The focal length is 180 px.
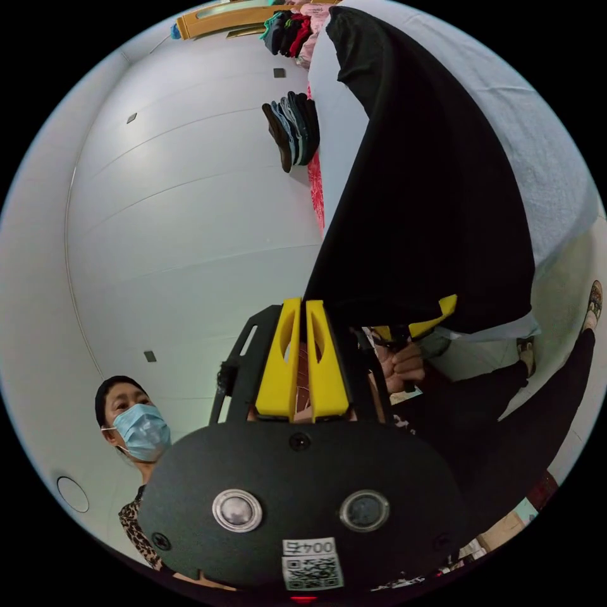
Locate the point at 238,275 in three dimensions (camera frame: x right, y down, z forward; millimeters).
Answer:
(-523, -268, 1376)

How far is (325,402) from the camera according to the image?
0.06 meters

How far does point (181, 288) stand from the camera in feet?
4.42

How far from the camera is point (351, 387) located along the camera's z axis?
0.07m

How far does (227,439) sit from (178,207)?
5.524 ft

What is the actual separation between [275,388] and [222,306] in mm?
1545

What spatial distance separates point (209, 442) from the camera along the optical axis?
0.04 m

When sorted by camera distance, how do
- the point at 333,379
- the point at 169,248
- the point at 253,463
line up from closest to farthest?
the point at 253,463 → the point at 333,379 → the point at 169,248

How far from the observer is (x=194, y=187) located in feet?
3.48

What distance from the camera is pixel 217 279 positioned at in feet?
4.48

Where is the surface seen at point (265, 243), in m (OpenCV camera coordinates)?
(-0.290, -0.510, 1.310)

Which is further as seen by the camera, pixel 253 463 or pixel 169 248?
pixel 169 248

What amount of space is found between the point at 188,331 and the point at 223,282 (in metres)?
0.63

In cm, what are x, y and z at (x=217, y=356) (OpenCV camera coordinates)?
(-84.4, 48.0, 158.9)

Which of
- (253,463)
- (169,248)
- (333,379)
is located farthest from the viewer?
(169,248)

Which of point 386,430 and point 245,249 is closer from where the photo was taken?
point 386,430

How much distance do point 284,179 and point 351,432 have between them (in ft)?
4.92

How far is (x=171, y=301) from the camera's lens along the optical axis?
4.504 ft

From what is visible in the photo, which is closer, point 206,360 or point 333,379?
point 333,379

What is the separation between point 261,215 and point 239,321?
36.05 inches

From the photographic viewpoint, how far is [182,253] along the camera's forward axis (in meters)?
1.24

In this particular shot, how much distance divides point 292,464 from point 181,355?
2005mm

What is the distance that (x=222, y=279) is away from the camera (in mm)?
1370
